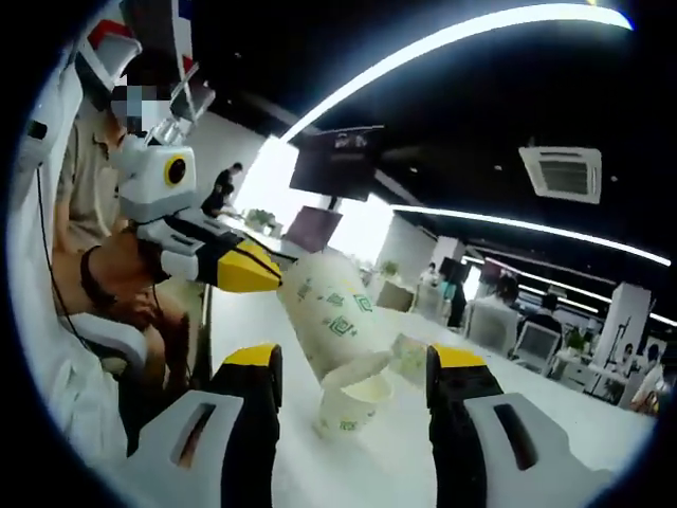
Is it pixel (377,290) or pixel (400,403) that's farther from the camera?
A) pixel (377,290)
B) pixel (400,403)
A
How far into the scene is pixel (303,282), counting from the camera?
A) 0.24 m
B) 0.16 m
B
Camera-to-pixel (492,328) range?
A) 0.84 m
B) 2.07 m
C) 1.32 m
D) 0.53 m
C
Which would the camera see as farther away: pixel (266,164) or pixel (431,235)?
A) pixel (431,235)
B) pixel (266,164)
A
How far away from the viewer does pixel (290,243) sit?
A) 3.31 m
B) 5.62 m
C) 1.94 m
D) 1.14 m
D
Q: distance between pixel (492,328) and pixel (431,235)?
A) 5.10 m
B) 3.00 m
C) 8.68 m
D) 1.76 m
A
